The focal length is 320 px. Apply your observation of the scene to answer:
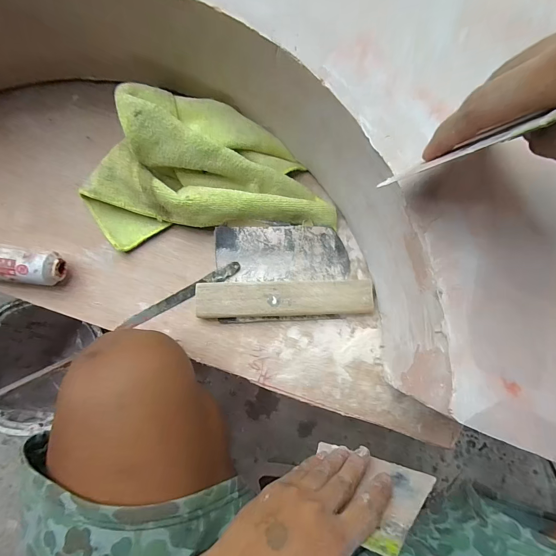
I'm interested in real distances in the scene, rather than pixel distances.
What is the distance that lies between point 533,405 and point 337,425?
0.428m

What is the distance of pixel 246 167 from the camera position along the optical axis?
1.107 ft

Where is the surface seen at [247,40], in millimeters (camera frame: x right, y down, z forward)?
(-26, -199, 264)

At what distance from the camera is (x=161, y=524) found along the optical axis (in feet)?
0.782

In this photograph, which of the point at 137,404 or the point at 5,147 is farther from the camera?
the point at 5,147

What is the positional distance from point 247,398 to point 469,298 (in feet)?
1.534

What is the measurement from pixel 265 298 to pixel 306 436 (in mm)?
382

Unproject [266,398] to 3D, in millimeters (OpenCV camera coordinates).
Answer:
(-21, 231, 606)

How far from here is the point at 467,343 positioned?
0.779 feet

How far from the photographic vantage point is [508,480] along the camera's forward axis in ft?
2.030

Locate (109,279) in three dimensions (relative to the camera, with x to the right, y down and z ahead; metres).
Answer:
(-0.188, 0.001, 0.353)

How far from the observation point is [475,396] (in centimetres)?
23.0

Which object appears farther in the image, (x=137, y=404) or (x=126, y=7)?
(x=126, y=7)

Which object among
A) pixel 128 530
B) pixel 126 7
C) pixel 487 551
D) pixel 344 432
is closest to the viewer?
pixel 128 530

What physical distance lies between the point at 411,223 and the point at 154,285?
0.891ft

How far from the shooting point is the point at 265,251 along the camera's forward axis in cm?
36.4

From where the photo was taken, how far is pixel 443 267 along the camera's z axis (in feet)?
0.796

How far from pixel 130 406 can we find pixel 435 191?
0.286 metres

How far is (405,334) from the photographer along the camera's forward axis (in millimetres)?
304

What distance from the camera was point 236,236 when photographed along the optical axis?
355mm

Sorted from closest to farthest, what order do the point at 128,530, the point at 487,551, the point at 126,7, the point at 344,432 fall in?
1. the point at 128,530
2. the point at 126,7
3. the point at 487,551
4. the point at 344,432

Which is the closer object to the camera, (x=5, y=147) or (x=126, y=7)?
(x=126, y=7)

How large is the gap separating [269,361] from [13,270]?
0.905 ft
